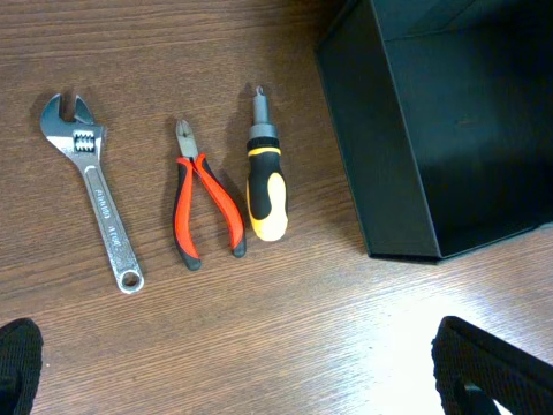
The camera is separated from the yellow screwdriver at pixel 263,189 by 268 millimetres.
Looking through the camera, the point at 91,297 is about 256 millimetres away.
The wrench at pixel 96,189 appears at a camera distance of 256 millimetres.
